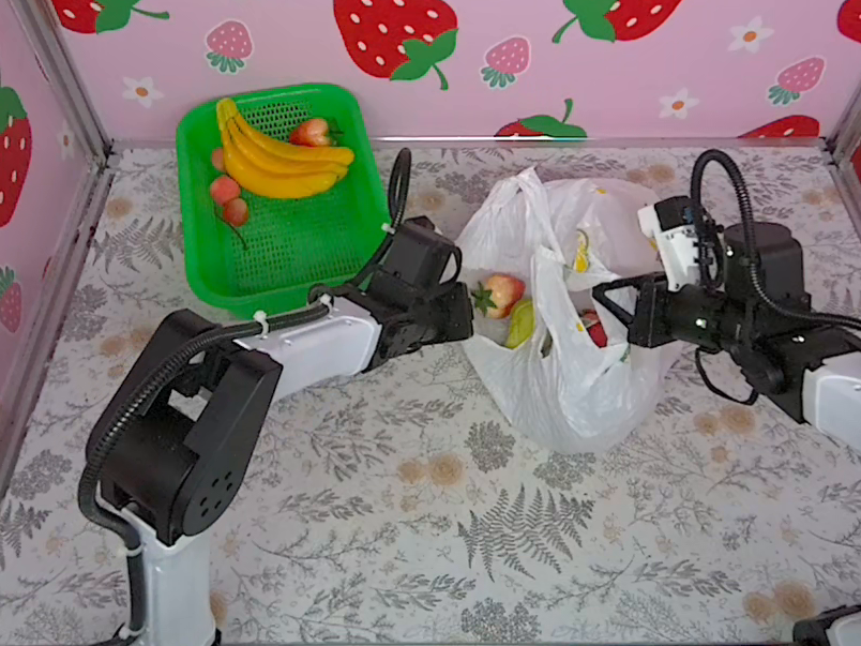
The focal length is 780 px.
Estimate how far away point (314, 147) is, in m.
1.19
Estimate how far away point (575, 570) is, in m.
0.84
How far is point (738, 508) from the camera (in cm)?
87.8
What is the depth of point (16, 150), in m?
1.05
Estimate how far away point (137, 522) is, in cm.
54.0
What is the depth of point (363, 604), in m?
0.82
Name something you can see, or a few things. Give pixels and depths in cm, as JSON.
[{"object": "yellow fake banana bunch", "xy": [263, 163], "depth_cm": 116.7}, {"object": "green plastic basket", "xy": [280, 200], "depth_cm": 114.6}, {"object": "red fake cherries", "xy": [230, 209], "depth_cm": 112.1}]
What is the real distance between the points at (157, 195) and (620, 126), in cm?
73.6
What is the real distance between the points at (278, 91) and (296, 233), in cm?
22.0
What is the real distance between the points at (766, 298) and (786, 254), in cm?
4.1
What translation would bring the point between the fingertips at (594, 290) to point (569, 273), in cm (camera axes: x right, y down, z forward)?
-2.2, -1.7, 3.3
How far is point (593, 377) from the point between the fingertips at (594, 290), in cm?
9.5
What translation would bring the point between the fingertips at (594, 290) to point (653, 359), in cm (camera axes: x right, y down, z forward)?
6.6, 7.6, 0.3
